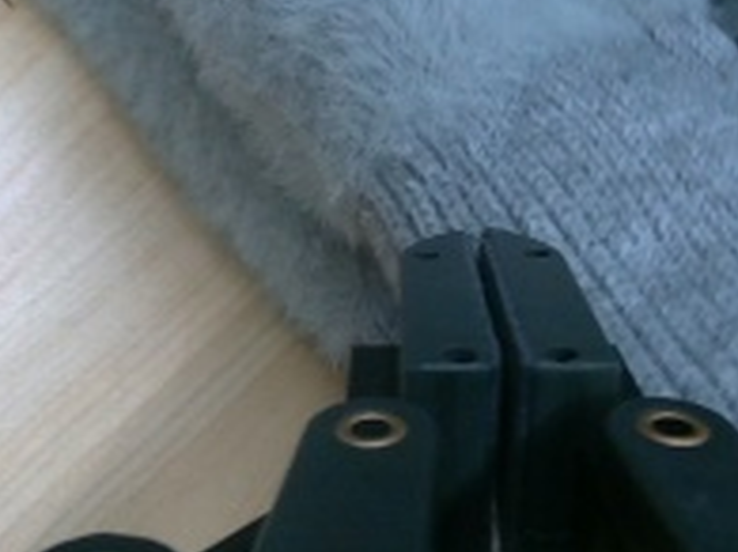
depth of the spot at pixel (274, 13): 14 cm
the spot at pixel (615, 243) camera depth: 12 cm
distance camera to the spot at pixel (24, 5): 18 cm
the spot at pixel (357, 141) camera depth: 13 cm
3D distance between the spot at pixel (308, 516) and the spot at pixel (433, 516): 1 cm
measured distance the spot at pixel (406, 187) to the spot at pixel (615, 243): 3 cm
